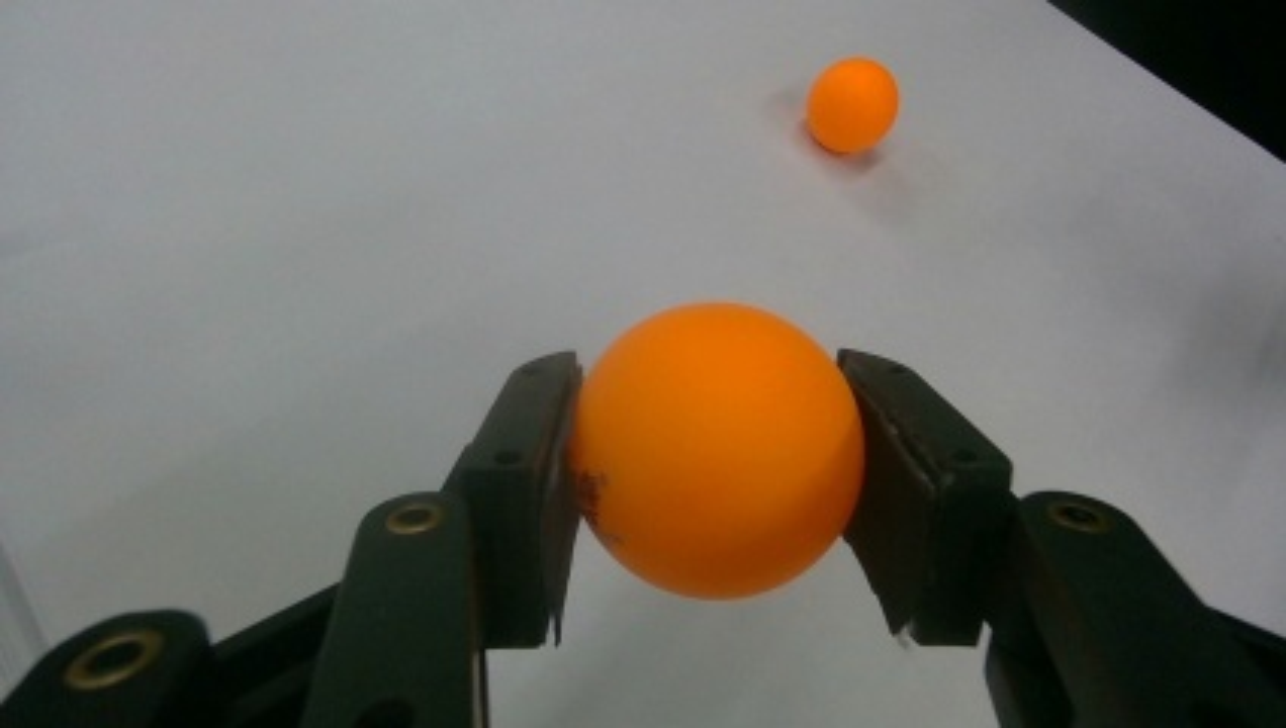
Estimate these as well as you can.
Q1. how wide the orange ball at [853, 86] is, in cm? Tell me briefly.
A1. 3.7 cm or so.

